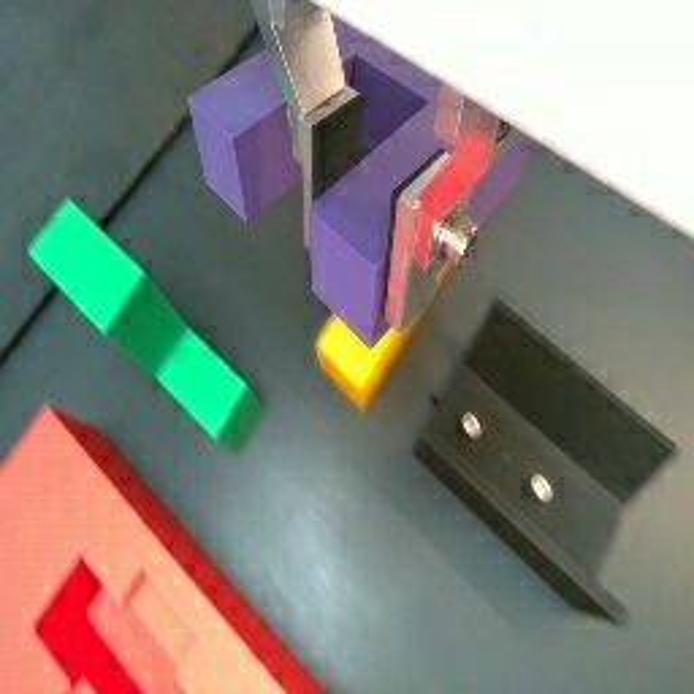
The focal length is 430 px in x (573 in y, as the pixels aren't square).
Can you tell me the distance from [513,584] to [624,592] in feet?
0.216

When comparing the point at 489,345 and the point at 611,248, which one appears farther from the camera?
the point at 611,248

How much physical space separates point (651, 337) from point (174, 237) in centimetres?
35.5

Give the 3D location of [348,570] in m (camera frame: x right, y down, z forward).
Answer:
(0.006, 0.104, 0.267)

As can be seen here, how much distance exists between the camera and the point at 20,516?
23.3cm

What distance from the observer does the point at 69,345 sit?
31.7 cm

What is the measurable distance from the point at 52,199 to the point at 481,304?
1.052 ft

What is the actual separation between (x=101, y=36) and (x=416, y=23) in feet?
1.087

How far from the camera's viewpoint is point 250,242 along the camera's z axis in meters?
0.329

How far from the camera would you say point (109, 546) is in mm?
226

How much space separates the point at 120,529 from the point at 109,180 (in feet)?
0.692

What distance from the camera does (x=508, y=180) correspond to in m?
0.188

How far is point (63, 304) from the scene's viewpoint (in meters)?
0.326

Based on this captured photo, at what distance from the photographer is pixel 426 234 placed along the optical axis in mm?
120

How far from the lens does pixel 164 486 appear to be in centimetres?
28.6

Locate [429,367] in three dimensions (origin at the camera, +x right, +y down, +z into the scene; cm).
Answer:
(6.3, 0.9, 29.6)

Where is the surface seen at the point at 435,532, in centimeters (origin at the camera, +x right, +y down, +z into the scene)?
(6.1, 8.7, 26.9)

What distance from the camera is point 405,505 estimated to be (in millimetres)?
275

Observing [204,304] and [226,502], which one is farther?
[204,304]

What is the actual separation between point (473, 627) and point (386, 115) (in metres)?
0.225

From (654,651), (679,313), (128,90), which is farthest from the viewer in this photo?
(128,90)

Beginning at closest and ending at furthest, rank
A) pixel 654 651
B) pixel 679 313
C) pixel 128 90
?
pixel 654 651 → pixel 679 313 → pixel 128 90

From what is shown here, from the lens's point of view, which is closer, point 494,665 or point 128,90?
point 494,665
